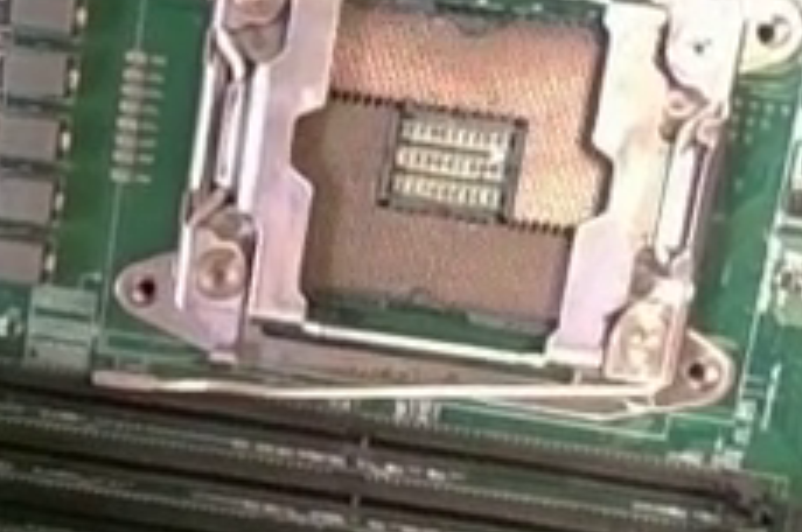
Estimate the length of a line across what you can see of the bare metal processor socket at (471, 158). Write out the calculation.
Real size ≈ 8.2 cm
Edges: (197, 146), (711, 169)
Size in the image = √((711 - 197)² + (169 - 146)²) = 515 px
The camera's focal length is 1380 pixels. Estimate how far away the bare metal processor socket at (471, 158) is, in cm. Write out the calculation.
Distance = focal length · real size / size in the image = 1380 · 8.2 / 515 = 22.0 cm
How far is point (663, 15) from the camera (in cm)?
21.2
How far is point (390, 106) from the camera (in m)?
0.22
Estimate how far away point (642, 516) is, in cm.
23.0
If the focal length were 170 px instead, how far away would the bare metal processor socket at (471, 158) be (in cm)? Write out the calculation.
Distance = focal length · real size / size in the image = 170 · 8.2 / 515 = 2.7 cm
